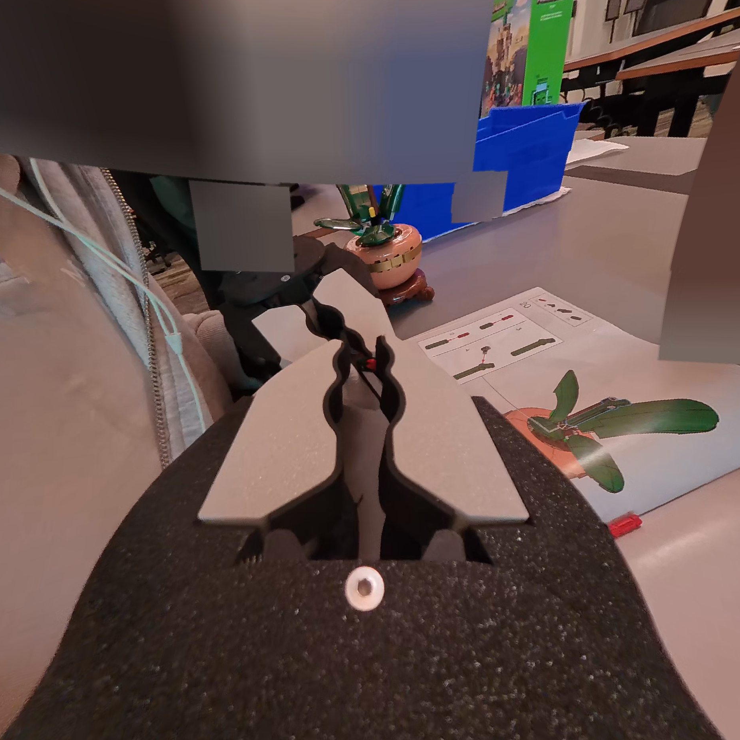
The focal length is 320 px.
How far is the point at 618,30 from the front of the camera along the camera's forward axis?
3919 mm

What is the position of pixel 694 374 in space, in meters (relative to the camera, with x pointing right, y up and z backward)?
(0.186, -0.002, -0.185)

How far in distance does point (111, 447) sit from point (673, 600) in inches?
9.88

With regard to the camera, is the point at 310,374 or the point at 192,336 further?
the point at 192,336

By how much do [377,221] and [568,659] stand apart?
12.85 inches

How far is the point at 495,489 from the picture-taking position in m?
0.069

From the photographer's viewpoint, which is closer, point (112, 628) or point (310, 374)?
point (112, 628)

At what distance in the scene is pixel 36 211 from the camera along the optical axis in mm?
141

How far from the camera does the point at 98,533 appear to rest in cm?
13.5

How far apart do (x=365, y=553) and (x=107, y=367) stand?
16.8 cm

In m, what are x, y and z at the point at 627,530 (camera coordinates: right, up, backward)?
(0.115, -0.072, -0.145)

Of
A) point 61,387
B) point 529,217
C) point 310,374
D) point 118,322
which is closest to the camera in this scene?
point 310,374

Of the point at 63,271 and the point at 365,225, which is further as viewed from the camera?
the point at 365,225

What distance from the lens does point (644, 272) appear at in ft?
0.947

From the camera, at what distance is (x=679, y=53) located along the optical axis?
58.57 inches

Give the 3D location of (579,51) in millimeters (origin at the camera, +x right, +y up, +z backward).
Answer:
(2738, 4158, -4156)

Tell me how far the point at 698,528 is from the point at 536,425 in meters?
0.076

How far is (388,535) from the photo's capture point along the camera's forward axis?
0.570ft

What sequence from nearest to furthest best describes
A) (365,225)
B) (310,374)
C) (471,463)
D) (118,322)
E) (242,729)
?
(242,729), (471,463), (310,374), (118,322), (365,225)

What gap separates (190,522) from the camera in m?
0.062

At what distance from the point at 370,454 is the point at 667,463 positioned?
0.155 metres

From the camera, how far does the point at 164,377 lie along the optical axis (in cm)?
18.9
